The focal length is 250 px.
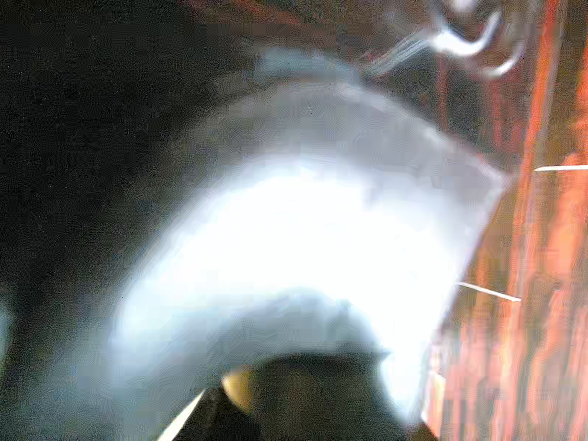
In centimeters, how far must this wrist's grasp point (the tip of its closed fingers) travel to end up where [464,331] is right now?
60.8

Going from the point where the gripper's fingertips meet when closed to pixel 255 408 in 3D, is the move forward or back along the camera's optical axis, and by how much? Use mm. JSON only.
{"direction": "back", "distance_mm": 25}

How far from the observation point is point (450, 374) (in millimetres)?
562

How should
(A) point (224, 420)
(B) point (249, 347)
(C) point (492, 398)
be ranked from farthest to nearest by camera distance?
1. (C) point (492, 398)
2. (B) point (249, 347)
3. (A) point (224, 420)

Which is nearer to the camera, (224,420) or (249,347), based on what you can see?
(224,420)

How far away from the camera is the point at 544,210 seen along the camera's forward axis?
0.439 meters

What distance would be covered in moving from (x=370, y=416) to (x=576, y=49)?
62.5 cm

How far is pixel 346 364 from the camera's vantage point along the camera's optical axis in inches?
3.52

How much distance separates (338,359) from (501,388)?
61.5cm

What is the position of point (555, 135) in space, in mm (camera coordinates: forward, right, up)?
(418, 439, 134)

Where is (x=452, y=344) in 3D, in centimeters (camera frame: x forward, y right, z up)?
(56.1, 35.8, -26.2)

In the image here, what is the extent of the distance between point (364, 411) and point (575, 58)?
2.035 ft

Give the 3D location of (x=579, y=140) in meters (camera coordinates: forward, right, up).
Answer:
(0.400, 0.459, 0.120)

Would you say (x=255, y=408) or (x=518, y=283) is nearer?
(x=255, y=408)

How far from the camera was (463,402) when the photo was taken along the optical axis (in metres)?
0.541

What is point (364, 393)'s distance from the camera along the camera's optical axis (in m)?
0.071

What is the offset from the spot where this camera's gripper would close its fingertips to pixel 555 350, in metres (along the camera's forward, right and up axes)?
(0.336, 0.454, -0.161)

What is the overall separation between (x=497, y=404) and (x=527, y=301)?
0.205 m

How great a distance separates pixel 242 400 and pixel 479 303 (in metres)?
0.616

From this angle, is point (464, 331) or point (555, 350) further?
point (464, 331)

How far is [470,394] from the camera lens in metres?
0.530

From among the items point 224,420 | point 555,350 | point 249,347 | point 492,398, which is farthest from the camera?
point 492,398

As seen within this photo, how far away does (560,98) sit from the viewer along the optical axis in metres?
0.412

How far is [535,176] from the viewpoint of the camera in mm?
446

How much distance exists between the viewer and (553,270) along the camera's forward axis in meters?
0.430

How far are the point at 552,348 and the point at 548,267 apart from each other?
0.132 metres
